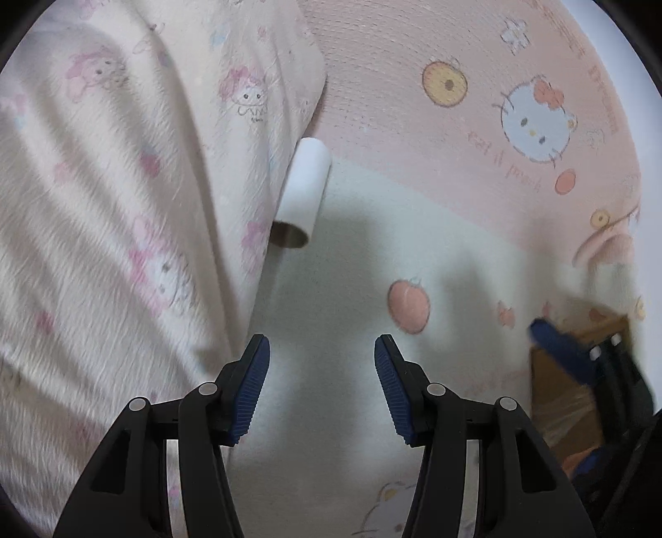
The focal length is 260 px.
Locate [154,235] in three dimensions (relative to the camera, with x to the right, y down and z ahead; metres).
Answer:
(-0.072, -0.016, 0.088)

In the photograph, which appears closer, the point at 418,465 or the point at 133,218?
the point at 133,218

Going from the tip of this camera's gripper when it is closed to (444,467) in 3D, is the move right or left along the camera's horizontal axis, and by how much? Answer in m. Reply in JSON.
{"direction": "right", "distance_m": 0.028}

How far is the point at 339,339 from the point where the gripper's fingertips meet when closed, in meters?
0.082

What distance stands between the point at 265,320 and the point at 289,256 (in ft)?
0.195

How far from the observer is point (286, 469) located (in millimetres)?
155

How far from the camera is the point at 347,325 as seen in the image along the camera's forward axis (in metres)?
0.217

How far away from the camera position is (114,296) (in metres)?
0.081

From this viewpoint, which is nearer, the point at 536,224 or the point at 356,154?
the point at 356,154

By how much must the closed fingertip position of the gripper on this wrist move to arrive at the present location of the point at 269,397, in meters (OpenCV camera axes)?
(-0.043, 0.059, 0.043)

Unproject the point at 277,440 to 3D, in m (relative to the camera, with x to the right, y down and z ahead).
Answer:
(-0.038, 0.128, 0.162)

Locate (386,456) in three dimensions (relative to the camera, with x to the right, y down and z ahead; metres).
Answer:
(0.054, 0.167, 0.185)

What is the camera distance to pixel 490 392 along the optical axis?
25.5 centimetres

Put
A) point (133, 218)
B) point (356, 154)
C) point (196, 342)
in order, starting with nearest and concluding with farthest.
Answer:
1. point (133, 218)
2. point (196, 342)
3. point (356, 154)

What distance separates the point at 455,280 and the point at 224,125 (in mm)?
291

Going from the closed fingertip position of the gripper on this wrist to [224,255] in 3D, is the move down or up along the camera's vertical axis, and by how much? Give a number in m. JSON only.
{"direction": "up", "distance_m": 0.046}

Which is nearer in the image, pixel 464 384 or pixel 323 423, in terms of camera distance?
pixel 323 423

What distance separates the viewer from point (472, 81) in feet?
0.731

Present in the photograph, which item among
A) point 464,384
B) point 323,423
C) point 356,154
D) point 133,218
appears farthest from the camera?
point 356,154

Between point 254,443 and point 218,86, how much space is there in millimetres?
245

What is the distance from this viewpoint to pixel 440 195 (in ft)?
1.060

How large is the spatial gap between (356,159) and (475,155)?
0.199 meters

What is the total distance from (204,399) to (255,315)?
0.411ft

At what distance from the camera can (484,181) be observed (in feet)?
1.115

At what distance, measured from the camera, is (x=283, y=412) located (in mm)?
173

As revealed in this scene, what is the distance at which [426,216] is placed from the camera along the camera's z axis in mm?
302

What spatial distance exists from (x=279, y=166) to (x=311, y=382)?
0.166 metres
